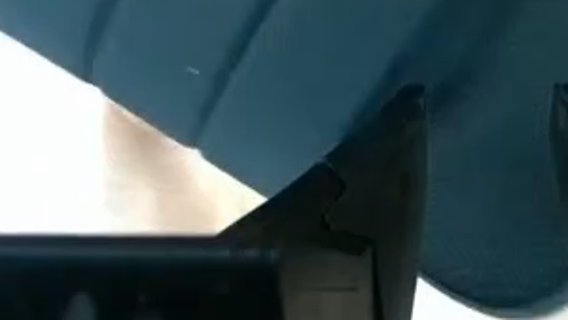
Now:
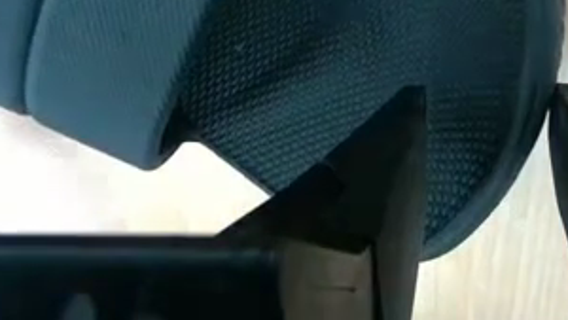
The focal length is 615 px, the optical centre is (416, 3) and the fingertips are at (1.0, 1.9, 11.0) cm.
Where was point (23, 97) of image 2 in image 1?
[199, 134]
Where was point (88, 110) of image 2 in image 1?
[256, 152]
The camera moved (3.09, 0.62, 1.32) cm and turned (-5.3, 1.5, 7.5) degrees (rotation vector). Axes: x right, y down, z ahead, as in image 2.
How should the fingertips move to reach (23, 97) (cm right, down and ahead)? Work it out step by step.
Same point in image 1: (199, 134)
Lens distortion: small
Without the rotation = (199, 134) rotated by (5.3, -1.5, -7.5) degrees = (200, 104)
Parallax in x = 200 − 23 = 177 px
Pixels from centre = 200 − 416 = -216 px
Depth = (focal length × move right − pixels from centre × move ahead) / parallax = (615 × 3.09 − (-216) × 1.32) / 177 = (1900.35 − (-285.12)) / 177 = 2185.47 / 177 = 12.3 cm
Right of the camera = (x − centre x) × depth / focal length = (23 − 416) × 12.3 / 615 = -7.9 cm
Down from the camera = (y − centre y) × depth / focal length = (97 − 3) × 12.3 / 615 = 1.9 cm
Offset = (right, down, depth) − fingertips = (-7.9, 1.9, 12.3) − (1.0, 1.9, 11.0) = (-8.9, 0.0, 1.3) cm
Between the fingers? no
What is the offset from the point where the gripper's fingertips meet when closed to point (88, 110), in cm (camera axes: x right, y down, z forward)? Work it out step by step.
Same point in image 1: (256, 152)
Lens distortion: small
Without the rotation = (256, 152) rotated by (5.3, -1.5, -7.5) degrees = (259, 114)
Parallax in x = 259 − 88 = 171 px
Pixels from centre = 259 − 416 = -157 px
Depth = (focal length × move right − pixels from centre × move ahead) / parallax = (615 × 3.09 − (-157) × 1.32) / 171 = (1900.35 − (-207.24)) / 171 = 2107.59 / 171 = 12.3 cm
Right of the camera = (x − centre x) × depth / focal length = (88 − 416) × 12.3 / 615 = -6.6 cm
Down from the camera = (y − centre y) × depth / focal length = (110 − 3) × 12.3 / 615 = 2.1 cm
Offset = (right, down, depth) − fingertips = (-6.6, 2.1, 12.3) − (1.0, 1.9, 11.0) = (-7.6, 0.2, 1.3) cm
Between the fingers? no
